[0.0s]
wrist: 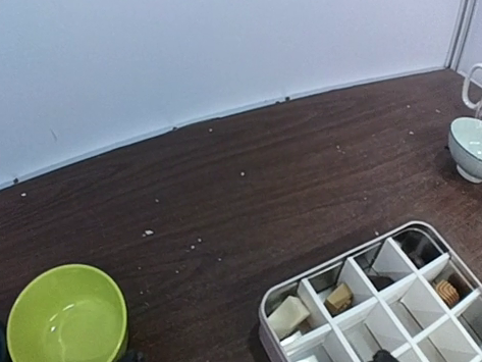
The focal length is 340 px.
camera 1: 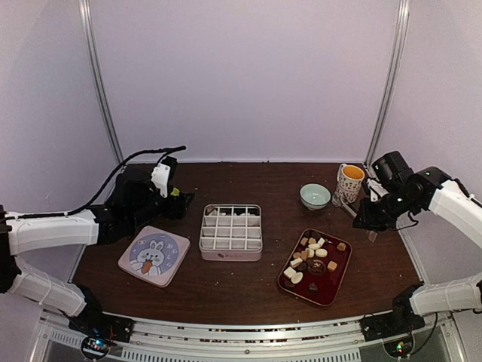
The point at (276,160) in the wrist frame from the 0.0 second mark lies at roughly 17.7 in from the camera.
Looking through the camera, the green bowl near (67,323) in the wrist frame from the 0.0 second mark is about 10.9 in away.
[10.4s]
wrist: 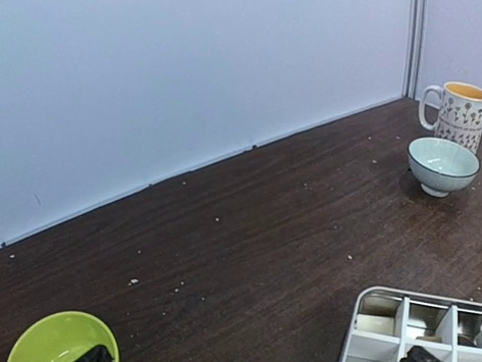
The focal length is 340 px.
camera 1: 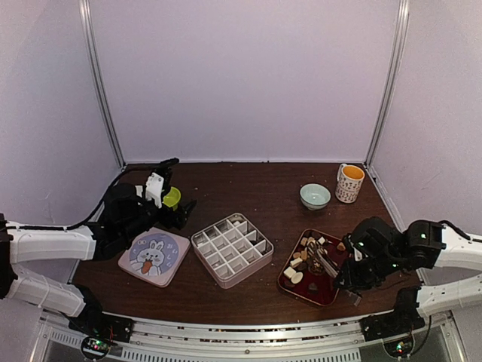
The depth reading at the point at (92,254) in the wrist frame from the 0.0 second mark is 13.6 in.
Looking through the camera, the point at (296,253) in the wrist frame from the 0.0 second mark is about 13.4 in away.
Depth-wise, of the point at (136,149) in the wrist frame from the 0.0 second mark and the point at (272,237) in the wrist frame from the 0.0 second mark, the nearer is the point at (272,237) in the wrist frame from the 0.0 second mark.
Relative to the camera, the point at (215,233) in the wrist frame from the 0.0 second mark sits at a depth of 14.4 in.
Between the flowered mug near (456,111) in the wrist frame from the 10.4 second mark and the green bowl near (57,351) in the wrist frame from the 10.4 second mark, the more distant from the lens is the flowered mug.
